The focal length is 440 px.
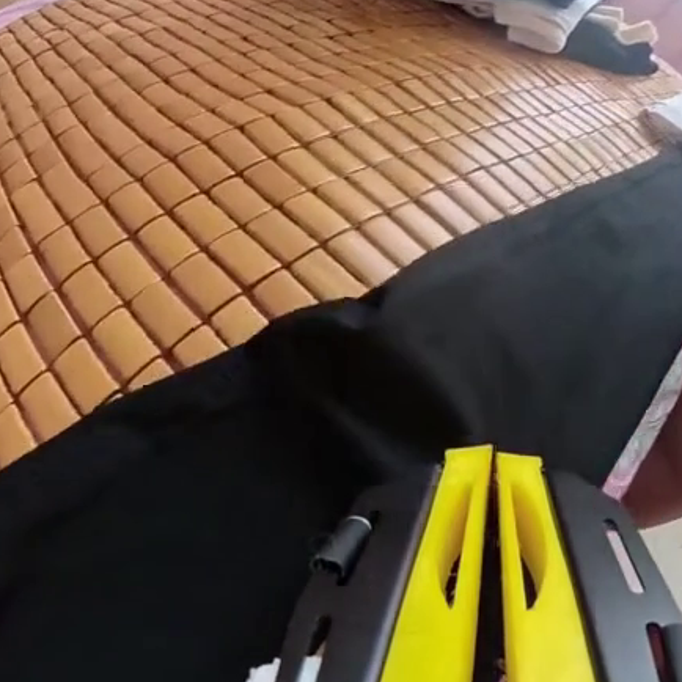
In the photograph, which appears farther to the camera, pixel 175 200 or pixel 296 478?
pixel 175 200

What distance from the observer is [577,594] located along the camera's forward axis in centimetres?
6.3

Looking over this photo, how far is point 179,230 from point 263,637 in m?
0.237

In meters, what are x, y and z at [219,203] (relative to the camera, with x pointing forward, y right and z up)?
(0.301, -0.085, 0.092)

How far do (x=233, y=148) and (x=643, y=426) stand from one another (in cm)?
37.3

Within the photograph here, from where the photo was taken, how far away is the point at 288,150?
336 mm

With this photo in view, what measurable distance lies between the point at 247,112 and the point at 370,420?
29.3cm

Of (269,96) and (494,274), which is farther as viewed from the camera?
(269,96)

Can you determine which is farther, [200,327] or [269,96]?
[269,96]

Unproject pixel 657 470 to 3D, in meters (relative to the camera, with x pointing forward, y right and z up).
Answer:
(0.350, 0.314, -0.122)

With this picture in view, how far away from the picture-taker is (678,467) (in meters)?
0.321

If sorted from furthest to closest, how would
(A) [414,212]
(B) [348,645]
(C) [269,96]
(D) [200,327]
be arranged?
(C) [269,96]
(A) [414,212]
(D) [200,327]
(B) [348,645]

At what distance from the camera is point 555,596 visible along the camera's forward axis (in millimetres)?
63

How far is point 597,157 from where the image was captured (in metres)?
0.407

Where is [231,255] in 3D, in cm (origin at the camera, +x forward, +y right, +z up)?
(27.6, -6.7, 5.2)

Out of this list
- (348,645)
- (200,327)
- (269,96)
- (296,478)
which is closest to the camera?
(348,645)

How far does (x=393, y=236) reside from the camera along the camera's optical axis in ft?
0.967

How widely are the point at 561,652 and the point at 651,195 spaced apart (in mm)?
477

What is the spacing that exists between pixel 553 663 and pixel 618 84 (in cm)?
78.9

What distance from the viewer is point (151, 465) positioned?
0.635 ft

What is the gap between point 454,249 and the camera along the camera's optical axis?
0.923 ft

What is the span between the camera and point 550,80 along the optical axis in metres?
0.494

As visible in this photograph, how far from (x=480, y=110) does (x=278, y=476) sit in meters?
0.394
